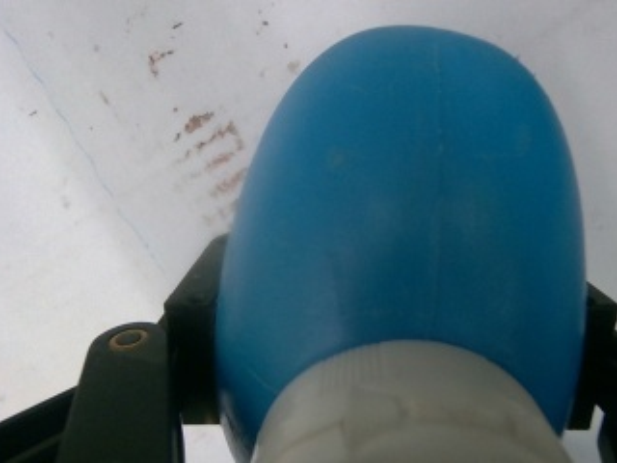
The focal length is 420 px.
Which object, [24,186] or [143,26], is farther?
[24,186]

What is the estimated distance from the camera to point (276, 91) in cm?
20.2

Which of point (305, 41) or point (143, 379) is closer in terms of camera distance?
point (143, 379)

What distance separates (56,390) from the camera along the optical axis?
0.257 metres

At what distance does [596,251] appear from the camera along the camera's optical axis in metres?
0.213

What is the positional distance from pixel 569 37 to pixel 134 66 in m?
0.206

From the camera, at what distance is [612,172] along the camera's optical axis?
0.665 feet

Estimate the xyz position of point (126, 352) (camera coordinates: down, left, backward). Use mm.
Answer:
(21, 31, -72)

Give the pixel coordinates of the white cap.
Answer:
[400, 406]

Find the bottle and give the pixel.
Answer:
(409, 203)

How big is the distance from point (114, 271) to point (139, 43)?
12.0 centimetres

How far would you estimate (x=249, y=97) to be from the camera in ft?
0.668

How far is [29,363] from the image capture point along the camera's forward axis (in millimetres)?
253

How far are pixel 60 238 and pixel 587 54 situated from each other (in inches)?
11.12

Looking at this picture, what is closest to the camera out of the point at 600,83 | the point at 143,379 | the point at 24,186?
the point at 143,379

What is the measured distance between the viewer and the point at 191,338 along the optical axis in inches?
3.25

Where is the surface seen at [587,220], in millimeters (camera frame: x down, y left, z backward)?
(-5, -144, -209)

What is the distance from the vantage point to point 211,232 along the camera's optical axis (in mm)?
224
